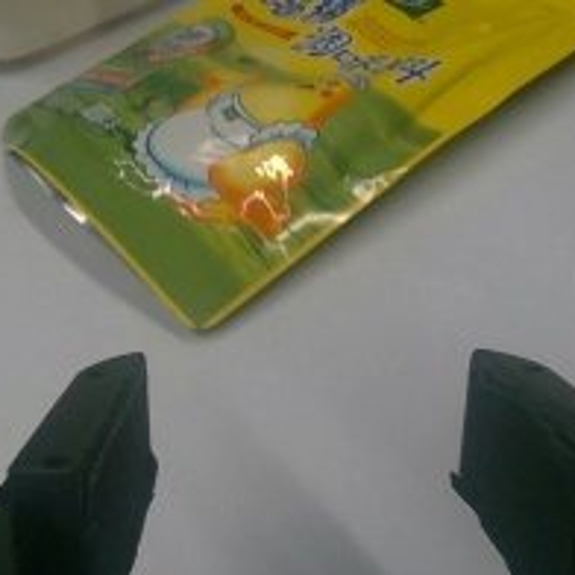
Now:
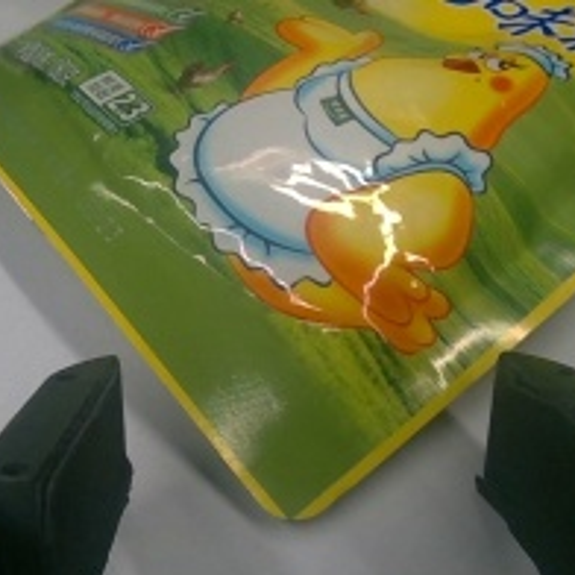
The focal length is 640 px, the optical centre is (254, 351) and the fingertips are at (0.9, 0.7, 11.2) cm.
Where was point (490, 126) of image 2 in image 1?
[319, 115]
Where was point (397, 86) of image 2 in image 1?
[267, 99]
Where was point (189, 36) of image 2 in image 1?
[147, 83]
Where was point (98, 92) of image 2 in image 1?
[92, 114]
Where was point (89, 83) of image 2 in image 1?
[87, 111]
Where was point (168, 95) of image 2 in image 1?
[134, 113]
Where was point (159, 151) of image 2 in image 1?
[126, 141]
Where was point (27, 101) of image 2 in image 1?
[50, 125]
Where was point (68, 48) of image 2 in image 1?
[76, 95]
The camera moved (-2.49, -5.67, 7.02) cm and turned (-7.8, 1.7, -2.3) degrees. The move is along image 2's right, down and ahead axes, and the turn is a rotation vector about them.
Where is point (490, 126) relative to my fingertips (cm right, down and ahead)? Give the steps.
Same point in image 1: (319, 115)
Lens distortion: small
Without the rotation = (319, 115) rotated by (7.8, -1.7, 2.3) degrees = (315, 14)
Shift in x = 315 - 490 = -175 px
Pixels from centre = 315 - 254 = 61 px
Depth = (focal length * move right - pixels from centre * move ahead) / shift = (640 * (-2.49) - 61 * 7.02) / (-175) = (-1593.6 - 428.22) / (-175) = -2021.82 / (-175) = 11.6 cm
Right of the camera = (x - centre x) * depth / focal length = (490 - 254) * 11.6 / 640 = 4.3 cm
Down from the camera = (y - centre y) * depth / focal length = (126 - 351) * 11.6 / 640 = -4.1 cm
Offset = (right, down, depth) - fingertips = (4.3, -4.1, 11.6) - (0.9, 0.7, 11.2) = (3.4, -4.8, 0.4) cm
Would the fingertips close on that exact spot? no
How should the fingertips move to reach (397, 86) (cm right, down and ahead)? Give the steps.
Same point in image 1: (267, 99)
Lens distortion: small
Without the rotation = (267, 99) rotated by (7.8, -1.7, 2.3) degrees = (261, -7)
Shift in x = 261 - 397 = -136 px
Pixels from centre = 261 - 254 = 7 px
Depth = (focal length * move right - pixels from centre * move ahead) / shift = (640 * (-2.49) - 7 * 7.02) / (-136) = (-1593.6 - 49.14) / (-136) = -1642.74 / (-136) = 12.1 cm
Right of the camera = (x - centre x) * depth / focal length = (397 - 254) * 12.1 / 640 = 2.7 cm
Down from the camera = (y - centre y) * depth / focal length = (86 - 351) * 12.1 / 640 = -5.0 cm
Offset = (right, down, depth) - fingertips = (2.7, -5.0, 12.1) - (0.9, 0.7, 11.2) = (1.8, -5.7, 0.9) cm
Would the fingertips close on that exact spot? no
